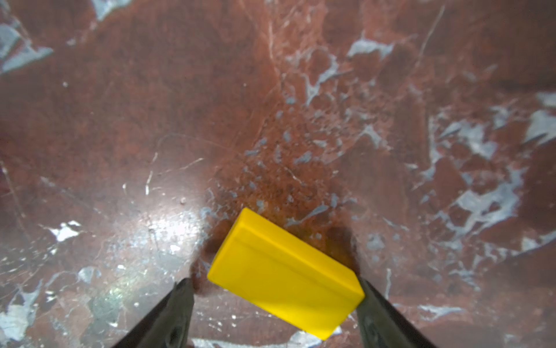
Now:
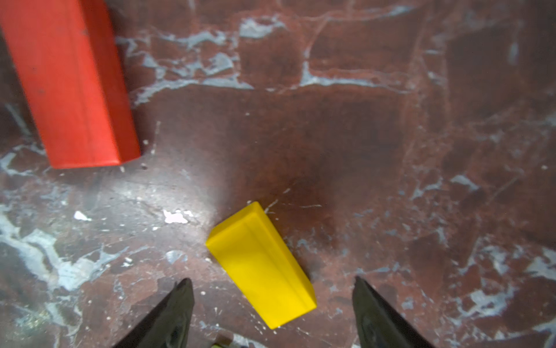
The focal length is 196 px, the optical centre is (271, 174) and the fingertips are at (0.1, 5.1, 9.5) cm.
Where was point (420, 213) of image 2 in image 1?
[329, 117]
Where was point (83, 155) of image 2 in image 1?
out of view
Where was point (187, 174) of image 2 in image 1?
[48, 181]
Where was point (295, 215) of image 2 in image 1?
[181, 181]
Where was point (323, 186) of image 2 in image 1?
[192, 133]
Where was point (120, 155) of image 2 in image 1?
out of view
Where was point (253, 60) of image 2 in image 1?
[35, 15]
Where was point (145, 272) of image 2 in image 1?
[72, 300]
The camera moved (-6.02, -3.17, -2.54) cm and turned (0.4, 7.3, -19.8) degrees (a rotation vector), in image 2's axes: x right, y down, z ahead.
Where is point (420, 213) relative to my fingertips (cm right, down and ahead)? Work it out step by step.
Same point in image 1: (329, 117)
Lens distortion: small
Without the rotation = (329, 117) rotated by (-0.4, -7.3, 19.8) degrees = (318, 138)
Shift in x = 318 - 420 = -102 px
Pixels from centre = 318 - 271 = 47 px
Depth = (focal length * move right - pixels from centre * move ahead) / shift = (196 * (-6.02) - 47 * (-2.54)) / (-102) = (-1179.92 - (-119.38)) / (-102) = -1060.54 / (-102) = 10.4 cm
Right of the camera ~ 7.9 cm
Down from the camera ~ 1.9 cm
From the fingertips = (right, down, depth) - fingertips = (7.9, 1.9, 10.4) - (0.1, 5.1, 9.5) = (7.8, -3.2, 0.9) cm
If I closed now, would that point be between the fingertips? no
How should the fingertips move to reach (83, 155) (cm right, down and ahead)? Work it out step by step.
Same point in image 1: out of view, so can't triangulate
Depth ~ 8.0 cm
Right of the camera = (x - centre x) * depth / focal length = (83 - 271) * 8.0 / 196 = -7.7 cm
Down from the camera = (y - centre y) * depth / focal length = (155 - 174) * 8.0 / 196 = -0.8 cm
From the fingertips = (right, down, depth) - fingertips = (-7.7, -0.8, 8.0) - (0.1, 5.1, 9.5) = (-7.8, -5.9, -1.5) cm
If I closed now, would that point be between the fingertips? no
